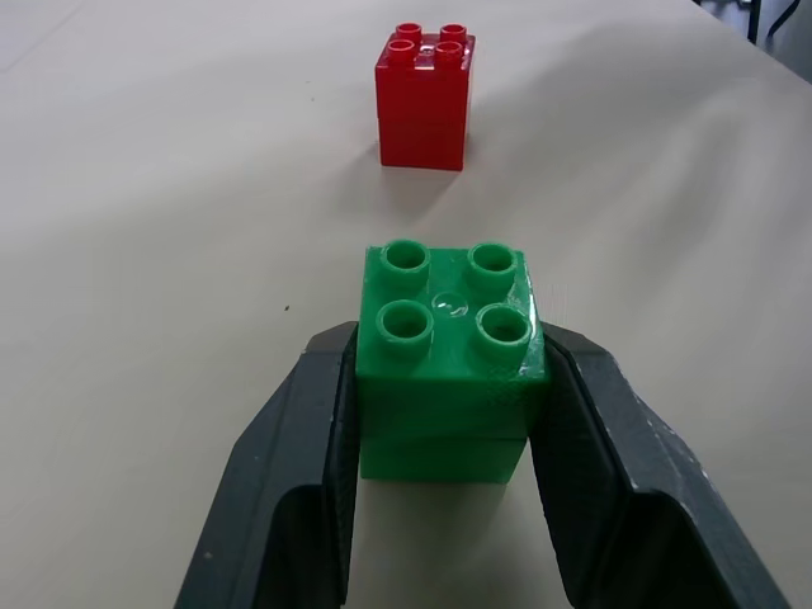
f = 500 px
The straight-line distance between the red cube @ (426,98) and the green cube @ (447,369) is 0.12 m.
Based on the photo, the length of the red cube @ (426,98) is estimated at 0.05 m.
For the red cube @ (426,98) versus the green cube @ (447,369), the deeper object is the red cube.
